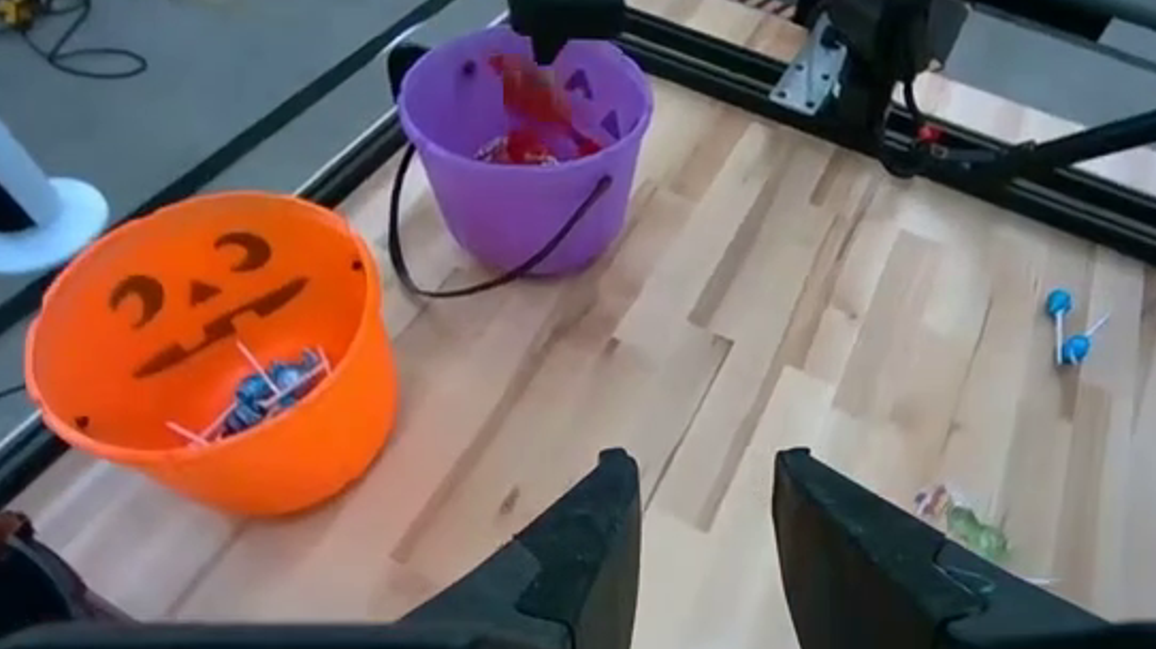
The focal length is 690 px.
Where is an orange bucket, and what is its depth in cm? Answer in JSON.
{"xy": [235, 276], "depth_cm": 45.6}
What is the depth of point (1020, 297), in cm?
60.4
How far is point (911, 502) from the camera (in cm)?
48.7
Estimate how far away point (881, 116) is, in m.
0.682
